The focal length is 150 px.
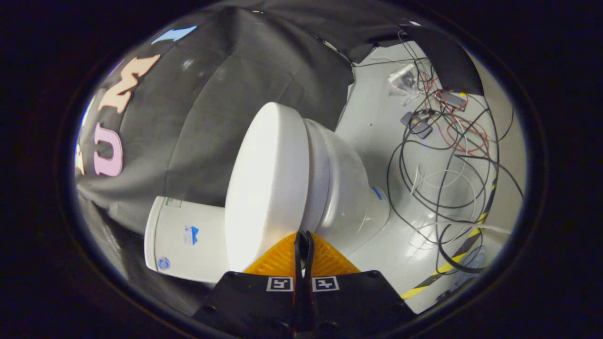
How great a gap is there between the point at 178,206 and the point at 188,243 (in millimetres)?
154

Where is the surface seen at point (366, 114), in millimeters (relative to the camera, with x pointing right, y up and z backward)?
(273, 316, -602)

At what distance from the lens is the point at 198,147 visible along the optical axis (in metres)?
0.540

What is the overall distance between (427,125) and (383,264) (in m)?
0.549

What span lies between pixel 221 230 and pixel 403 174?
0.609 metres

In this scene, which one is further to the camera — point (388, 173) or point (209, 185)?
point (209, 185)

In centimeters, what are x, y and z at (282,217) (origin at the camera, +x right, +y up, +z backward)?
(-2.0, -4.3, -13.3)

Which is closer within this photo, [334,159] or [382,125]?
[334,159]

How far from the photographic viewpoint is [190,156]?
20.94 inches

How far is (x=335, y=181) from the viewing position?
0.162 m

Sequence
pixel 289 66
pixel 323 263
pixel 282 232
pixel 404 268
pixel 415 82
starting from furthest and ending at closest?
pixel 289 66 > pixel 415 82 > pixel 404 268 > pixel 282 232 > pixel 323 263

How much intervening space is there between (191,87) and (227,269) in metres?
0.781

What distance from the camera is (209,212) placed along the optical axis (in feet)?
1.401

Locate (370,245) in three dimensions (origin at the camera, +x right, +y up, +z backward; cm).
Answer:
(22.8, -27.8, -45.5)

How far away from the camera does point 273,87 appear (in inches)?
22.82

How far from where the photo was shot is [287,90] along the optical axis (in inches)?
23.80

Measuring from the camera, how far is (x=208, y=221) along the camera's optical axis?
399 mm

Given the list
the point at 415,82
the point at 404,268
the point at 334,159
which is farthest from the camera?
the point at 415,82

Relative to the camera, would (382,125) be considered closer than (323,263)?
No

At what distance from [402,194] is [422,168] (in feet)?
0.374

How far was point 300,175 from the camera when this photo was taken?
14.1 centimetres

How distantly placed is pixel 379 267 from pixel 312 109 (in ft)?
2.655

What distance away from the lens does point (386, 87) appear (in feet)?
1.692
